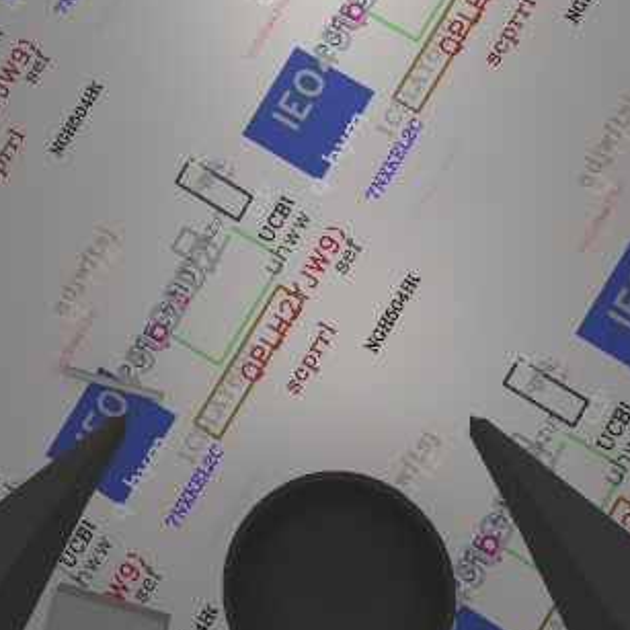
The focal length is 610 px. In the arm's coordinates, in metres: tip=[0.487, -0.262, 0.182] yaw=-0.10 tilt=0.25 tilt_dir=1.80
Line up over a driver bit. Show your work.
Driver bit: at (111, 382)
Going straight down, the gripper lands at: (319, 359)
Error right in the picture ≈ -0.086 m
Error up in the picture ≈ -0.012 m
Picture right, in the arm's axes = (cos(yaw), sin(yaw)) = (cos(-0.10), sin(-0.10)) = (0.995, -0.100)
Picture up, in the arm's axes = (-sin(yaw), cos(yaw)) = (0.100, 0.995)
Move = error right * picture right + error up * picture up = -0.086 * (0.995, -0.100) + (-0.012) * (0.100, 0.995) = (-0.087, -0.003) m
Goal = tip + move = (0.487, -0.262) + (-0.087, -0.003) = (0.400, -0.265) m
Length of the move = sqrt((-0.087)^2 + (-0.003)^2) = 0.087 m
Lined up before the move (within 0.02 m)? 0.087 >= 0.02, so no
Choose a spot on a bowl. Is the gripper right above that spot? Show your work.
Bowl: at (339, 592)
Going straight down, the gripper lands at: (319, 359)
Error right in the picture ≈ 0.009 m
Error up in the picture ≈ -0.092 m
Picture right, in the arm's axes = (cos(yaw), sin(yaw)) = (cos(-0.10), sin(-0.10)) = (0.995, -0.100)
Picture up, in the arm's axes = (-sin(yaw), cos(yaw)) = (0.100, 0.995)
Move = error right * picture right + error up * picture up = 0.009 * (0.995, -0.100) + (-0.092) * (0.100, 0.995) = (0.000, -0.092) m
Goal = tip + move = (0.487, -0.262) + (0.000, -0.092) = (0.487, -0.354) m
Length of the move = sqrt(0.000^2 + (-0.092)^2) = 0.092 m
Lined up (within 0.02 m)? 0.092 >= 0.02, so no
